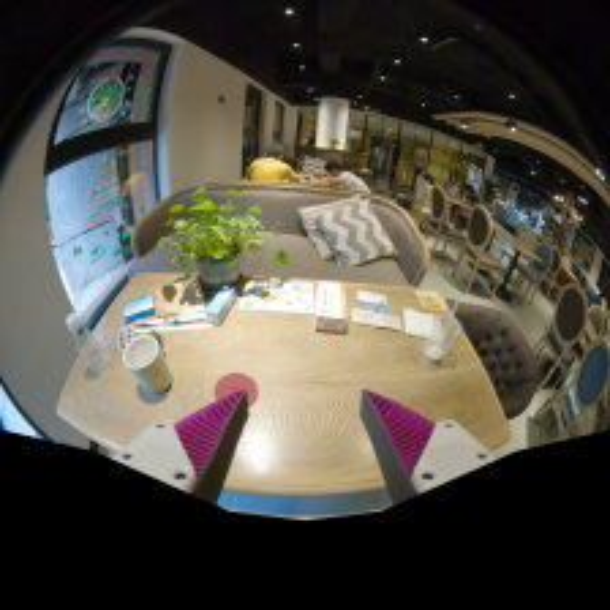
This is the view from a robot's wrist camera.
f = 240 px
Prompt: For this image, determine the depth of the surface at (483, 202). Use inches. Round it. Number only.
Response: 168

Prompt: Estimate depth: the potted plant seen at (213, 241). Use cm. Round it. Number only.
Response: 56

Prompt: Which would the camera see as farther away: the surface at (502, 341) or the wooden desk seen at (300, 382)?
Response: surface at (502, 341)

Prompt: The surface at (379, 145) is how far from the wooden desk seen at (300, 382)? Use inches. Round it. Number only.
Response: 250

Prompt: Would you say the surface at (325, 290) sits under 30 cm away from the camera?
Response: no

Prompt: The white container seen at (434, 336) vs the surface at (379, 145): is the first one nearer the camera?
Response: yes

